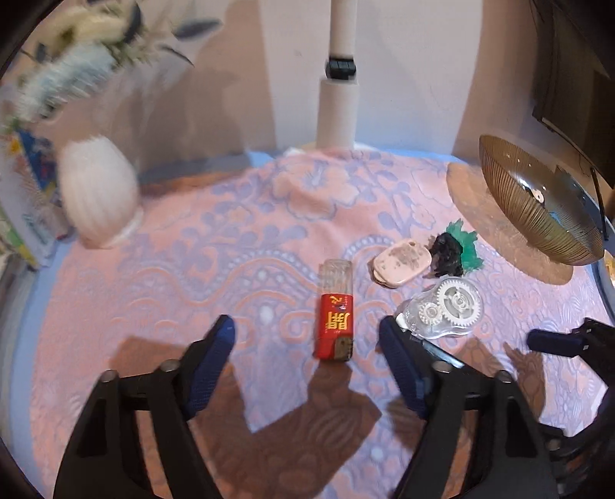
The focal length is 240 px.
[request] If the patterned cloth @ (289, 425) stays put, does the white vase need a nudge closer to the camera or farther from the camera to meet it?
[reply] closer
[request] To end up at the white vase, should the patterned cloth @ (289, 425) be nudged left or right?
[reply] left
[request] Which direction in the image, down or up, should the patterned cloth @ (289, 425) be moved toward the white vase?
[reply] up
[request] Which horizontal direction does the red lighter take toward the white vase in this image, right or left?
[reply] left
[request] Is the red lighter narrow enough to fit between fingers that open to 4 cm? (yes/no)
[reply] Yes.
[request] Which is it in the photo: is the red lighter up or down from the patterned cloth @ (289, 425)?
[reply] up
